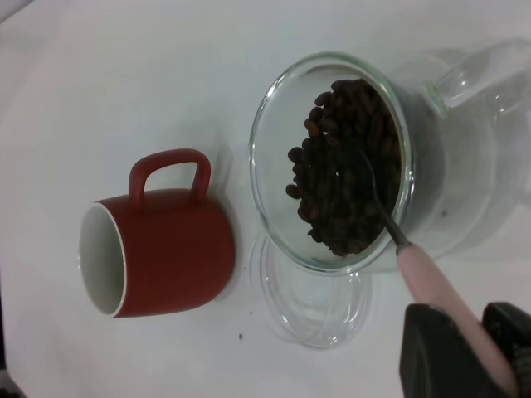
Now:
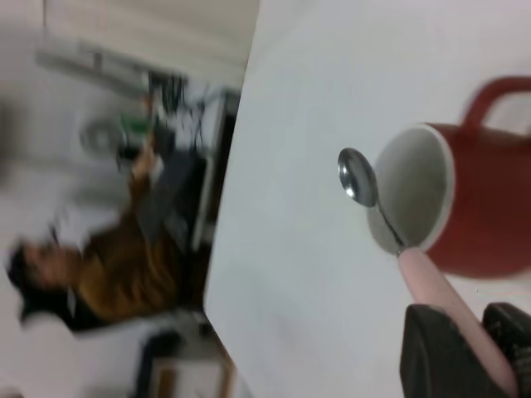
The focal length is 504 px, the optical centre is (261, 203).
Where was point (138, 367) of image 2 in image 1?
out of view
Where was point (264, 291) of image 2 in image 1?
[56, 345]
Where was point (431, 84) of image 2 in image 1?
[136, 143]
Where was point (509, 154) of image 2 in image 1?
[171, 214]
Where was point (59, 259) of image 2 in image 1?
out of view
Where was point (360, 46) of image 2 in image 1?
[80, 107]
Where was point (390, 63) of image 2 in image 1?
[105, 124]
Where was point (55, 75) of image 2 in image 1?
out of view
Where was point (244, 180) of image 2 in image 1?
[15, 238]
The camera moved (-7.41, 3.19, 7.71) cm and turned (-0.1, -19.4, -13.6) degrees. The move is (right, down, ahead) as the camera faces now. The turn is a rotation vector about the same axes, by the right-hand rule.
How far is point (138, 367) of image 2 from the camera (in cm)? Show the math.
Same point in image 1: out of view, so can't triangulate
Depth by eye ~ 285.0 cm
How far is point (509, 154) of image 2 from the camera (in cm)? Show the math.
Same point in image 1: (171, 214)
Lens distortion: small
With the camera's turn undone = (171, 214) rotated by (0.1, 19.4, 13.6) degrees = (342, 212)
Disparity in x = 342 - 509 = -167 px
Pixels from centre = 342 - 261 = 81 px
Depth = (focal length * move right - pixels from centre * move ahead) / disparity = (504 * (-7.41) - 81 * 7.71) / (-167) = (-3734.64 - 624.51) / (-167) = -4359.15 / (-167) = 26.1 cm
